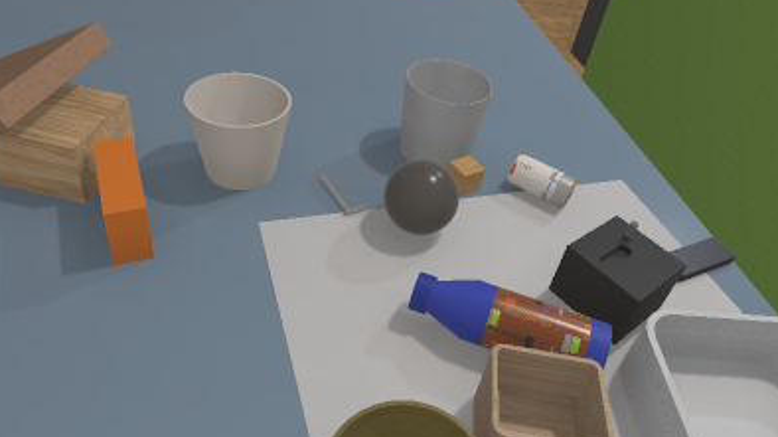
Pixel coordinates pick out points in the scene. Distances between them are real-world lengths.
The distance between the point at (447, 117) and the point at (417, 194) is 4 inches.
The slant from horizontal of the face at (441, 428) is 76 deg.
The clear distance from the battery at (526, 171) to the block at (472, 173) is 1 inch.
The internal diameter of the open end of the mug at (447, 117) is 3 inches.
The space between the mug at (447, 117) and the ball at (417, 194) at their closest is 2 inches.
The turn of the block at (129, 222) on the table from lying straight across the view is 67 deg.
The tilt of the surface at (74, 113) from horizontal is 0 deg.
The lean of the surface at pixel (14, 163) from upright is 0 deg.
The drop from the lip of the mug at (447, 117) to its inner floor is 3 inches.
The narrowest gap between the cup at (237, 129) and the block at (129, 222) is 2 inches.
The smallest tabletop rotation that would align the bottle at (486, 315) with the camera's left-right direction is 19 deg.
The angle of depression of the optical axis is 42 deg.
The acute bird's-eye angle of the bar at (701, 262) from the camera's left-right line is 26 deg.
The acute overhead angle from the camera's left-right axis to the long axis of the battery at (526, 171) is 35 deg.
